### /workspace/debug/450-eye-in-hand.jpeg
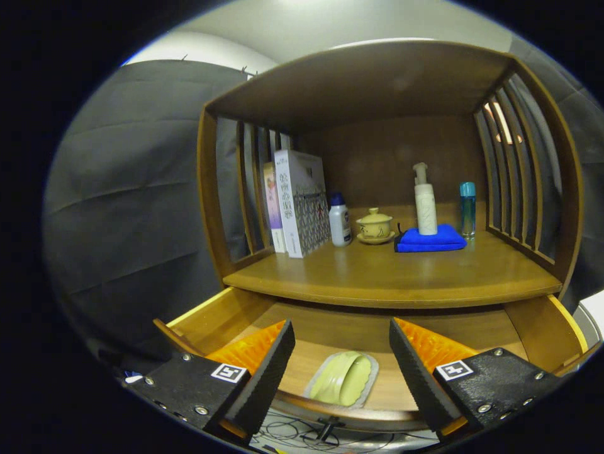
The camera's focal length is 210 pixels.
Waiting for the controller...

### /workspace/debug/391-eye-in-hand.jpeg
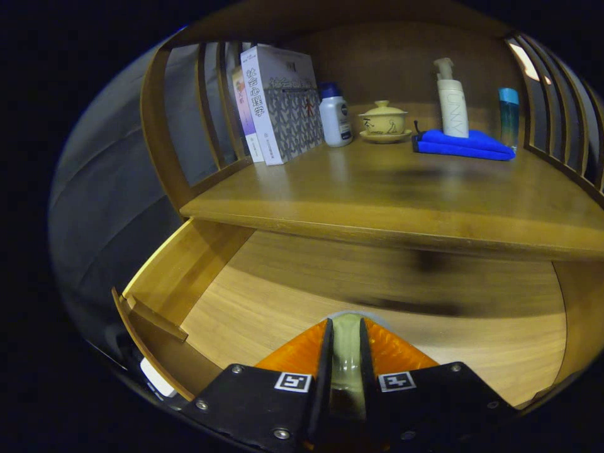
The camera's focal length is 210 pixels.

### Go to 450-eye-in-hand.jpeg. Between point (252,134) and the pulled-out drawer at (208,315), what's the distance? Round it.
44 cm

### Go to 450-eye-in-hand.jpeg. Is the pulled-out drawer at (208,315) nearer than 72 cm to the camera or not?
yes

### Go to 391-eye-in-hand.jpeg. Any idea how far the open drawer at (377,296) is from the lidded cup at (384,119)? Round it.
28 cm

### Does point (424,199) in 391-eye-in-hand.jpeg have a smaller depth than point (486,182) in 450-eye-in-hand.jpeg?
yes

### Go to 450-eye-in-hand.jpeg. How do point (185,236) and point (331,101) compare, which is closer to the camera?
point (331,101)

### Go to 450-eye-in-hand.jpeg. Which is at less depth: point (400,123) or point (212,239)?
point (212,239)

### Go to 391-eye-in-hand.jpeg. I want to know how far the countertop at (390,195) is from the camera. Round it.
15 cm

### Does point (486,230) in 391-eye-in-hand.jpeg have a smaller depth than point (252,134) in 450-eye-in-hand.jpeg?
yes

